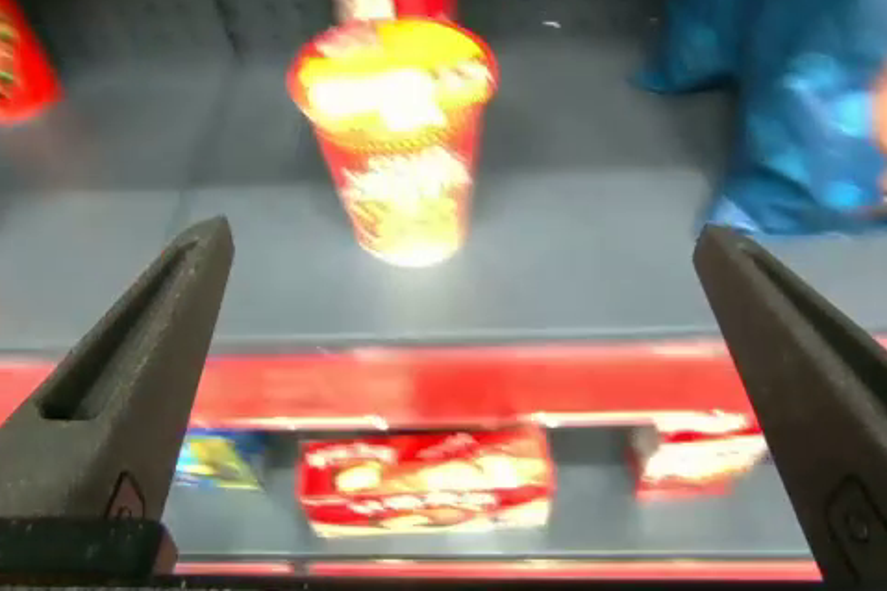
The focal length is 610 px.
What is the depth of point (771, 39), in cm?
32.8
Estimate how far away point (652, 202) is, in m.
0.374
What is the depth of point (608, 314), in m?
0.322
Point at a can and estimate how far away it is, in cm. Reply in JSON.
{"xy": [393, 80], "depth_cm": 28.7}
